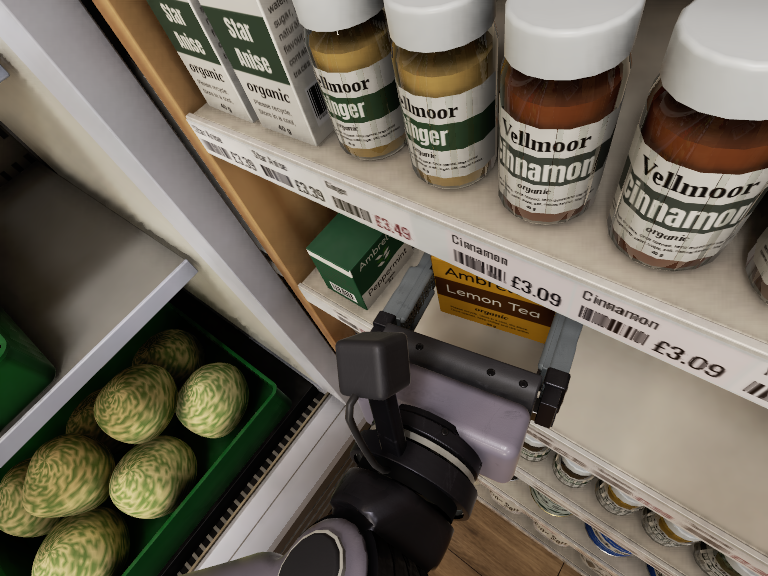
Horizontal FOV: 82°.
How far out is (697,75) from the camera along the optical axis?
0.405ft

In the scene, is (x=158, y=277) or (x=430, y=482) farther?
(x=158, y=277)

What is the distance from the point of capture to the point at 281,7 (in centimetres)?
21.7

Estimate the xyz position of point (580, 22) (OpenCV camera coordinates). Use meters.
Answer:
(0.061, -0.082, 0.137)

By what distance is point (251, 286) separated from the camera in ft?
1.64

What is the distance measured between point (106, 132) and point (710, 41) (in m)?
0.37

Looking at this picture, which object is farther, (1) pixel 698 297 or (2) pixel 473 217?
(2) pixel 473 217

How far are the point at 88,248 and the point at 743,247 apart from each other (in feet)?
2.47

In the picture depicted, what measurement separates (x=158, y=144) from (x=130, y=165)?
3.8 cm

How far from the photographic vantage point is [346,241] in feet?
1.44

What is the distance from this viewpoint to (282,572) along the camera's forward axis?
19.6cm

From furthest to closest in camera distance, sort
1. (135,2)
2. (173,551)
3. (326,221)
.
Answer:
(173,551) > (326,221) > (135,2)

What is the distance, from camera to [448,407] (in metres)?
0.23

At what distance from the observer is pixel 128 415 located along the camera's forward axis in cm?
74.8

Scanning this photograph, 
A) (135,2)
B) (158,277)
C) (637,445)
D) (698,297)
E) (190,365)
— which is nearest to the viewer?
(698,297)

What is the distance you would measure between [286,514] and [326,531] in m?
0.65

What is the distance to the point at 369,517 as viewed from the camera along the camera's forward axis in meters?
0.20

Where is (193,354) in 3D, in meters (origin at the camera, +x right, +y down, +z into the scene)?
(-0.390, 0.136, 0.907)

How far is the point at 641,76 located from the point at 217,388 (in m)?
0.77

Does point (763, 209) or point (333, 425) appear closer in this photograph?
point (763, 209)

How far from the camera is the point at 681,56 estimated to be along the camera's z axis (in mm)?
126

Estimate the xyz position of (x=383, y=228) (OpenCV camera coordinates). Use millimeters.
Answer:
(0, -36, 266)
